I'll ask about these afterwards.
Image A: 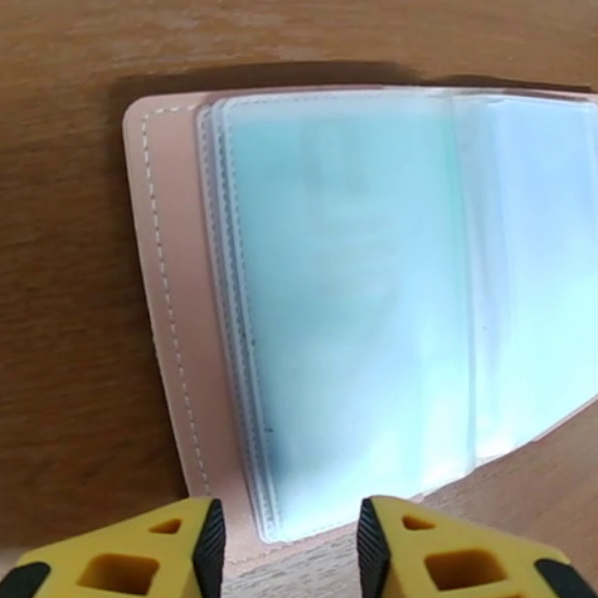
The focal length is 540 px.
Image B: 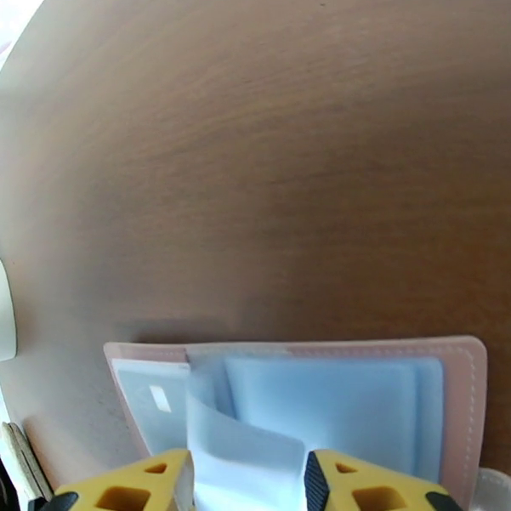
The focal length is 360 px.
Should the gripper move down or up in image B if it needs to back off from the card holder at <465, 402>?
Down

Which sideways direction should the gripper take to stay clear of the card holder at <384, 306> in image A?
Left

